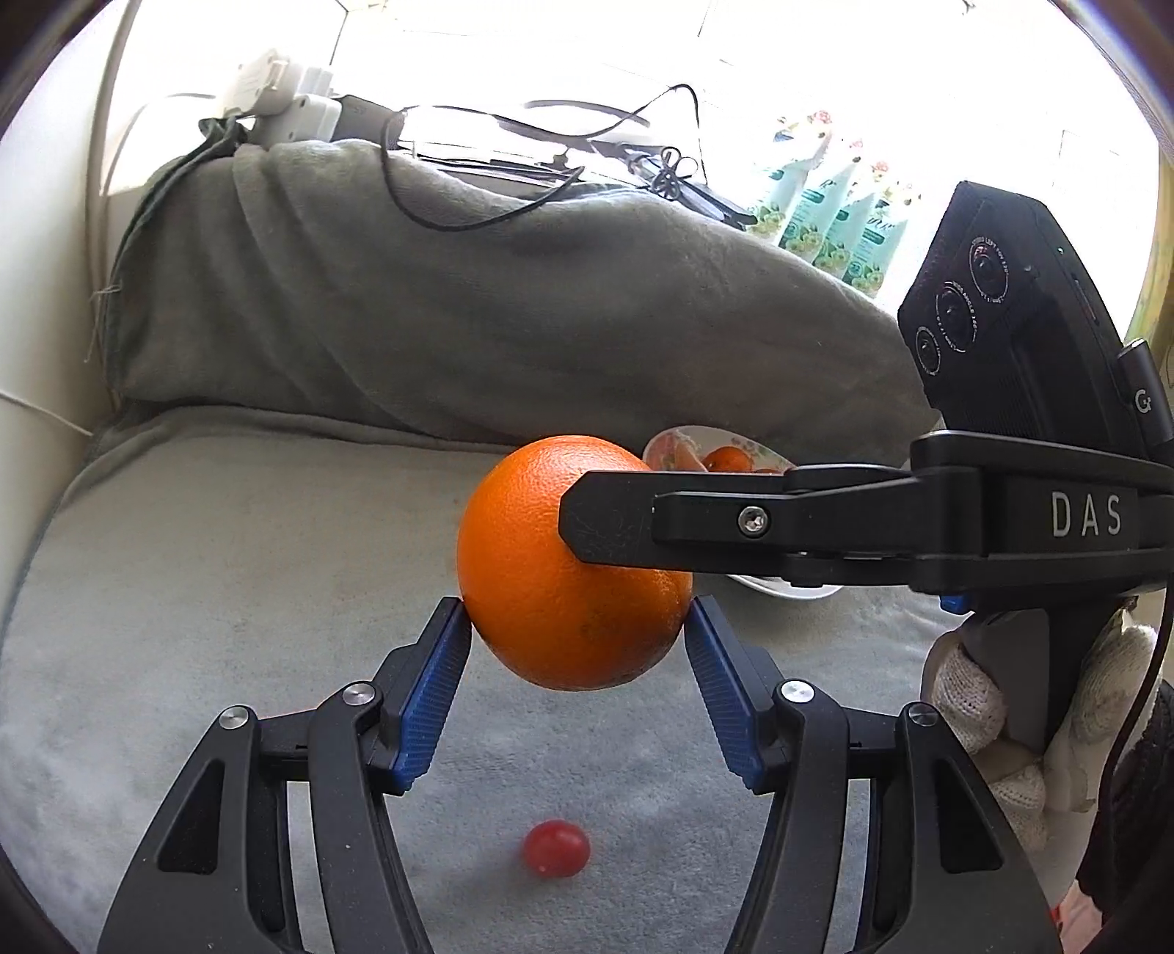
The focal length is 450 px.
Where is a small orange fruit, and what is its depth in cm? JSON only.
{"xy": [727, 459], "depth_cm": 33.0}
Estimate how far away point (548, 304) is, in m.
0.246
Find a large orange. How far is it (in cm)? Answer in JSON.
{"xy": [569, 624], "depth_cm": 9.5}
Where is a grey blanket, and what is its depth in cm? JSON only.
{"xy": [279, 282], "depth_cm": 20.6}
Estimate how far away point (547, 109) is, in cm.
48.0
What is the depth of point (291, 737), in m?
0.062
